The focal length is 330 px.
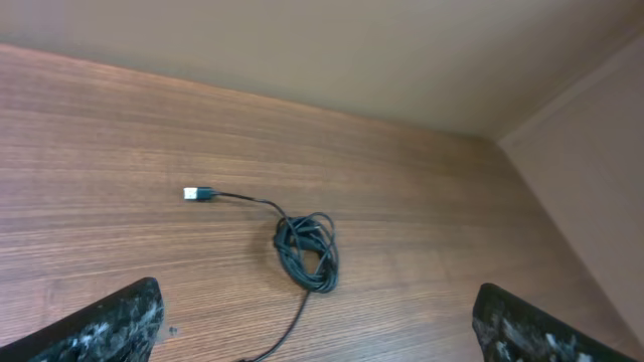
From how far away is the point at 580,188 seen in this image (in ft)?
2.481

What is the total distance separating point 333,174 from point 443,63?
1.013 ft

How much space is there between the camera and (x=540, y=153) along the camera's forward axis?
830 mm

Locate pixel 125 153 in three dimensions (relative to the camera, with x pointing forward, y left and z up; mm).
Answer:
(357, 217, 32)

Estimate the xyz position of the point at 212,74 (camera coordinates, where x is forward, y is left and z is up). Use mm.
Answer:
(488, 165, 161)

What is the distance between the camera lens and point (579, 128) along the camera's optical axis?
2.507ft

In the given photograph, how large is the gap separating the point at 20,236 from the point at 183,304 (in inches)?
5.65

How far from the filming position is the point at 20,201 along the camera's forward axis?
283mm

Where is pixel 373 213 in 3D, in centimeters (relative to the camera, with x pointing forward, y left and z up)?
(49.6, -7.8, -4.8)

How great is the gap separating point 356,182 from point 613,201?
0.611 metres

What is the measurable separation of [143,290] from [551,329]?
9.6 cm

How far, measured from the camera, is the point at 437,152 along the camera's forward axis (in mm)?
711

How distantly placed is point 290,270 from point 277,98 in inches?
12.48

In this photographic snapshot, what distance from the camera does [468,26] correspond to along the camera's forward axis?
1.790 feet

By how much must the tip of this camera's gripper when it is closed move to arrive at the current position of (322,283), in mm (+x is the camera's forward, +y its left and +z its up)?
(270, -1, -80)

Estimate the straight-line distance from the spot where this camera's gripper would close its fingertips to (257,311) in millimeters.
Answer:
260

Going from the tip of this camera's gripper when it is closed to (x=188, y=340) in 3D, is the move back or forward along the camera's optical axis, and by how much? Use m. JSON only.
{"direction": "forward", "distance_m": 0.189}

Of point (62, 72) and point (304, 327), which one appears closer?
point (304, 327)

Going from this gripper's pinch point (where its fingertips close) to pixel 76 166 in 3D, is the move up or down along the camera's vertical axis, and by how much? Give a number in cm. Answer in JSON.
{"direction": "up", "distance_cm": 4.9}

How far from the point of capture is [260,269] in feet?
1.167

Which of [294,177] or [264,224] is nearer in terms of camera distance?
[264,224]

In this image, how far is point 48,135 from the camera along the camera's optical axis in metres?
0.328

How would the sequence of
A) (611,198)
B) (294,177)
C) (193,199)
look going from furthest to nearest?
(611,198)
(294,177)
(193,199)

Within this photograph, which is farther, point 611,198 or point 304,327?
point 611,198

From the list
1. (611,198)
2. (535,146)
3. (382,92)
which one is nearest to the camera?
(382,92)

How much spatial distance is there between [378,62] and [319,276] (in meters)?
0.378

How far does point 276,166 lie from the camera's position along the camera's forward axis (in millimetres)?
456
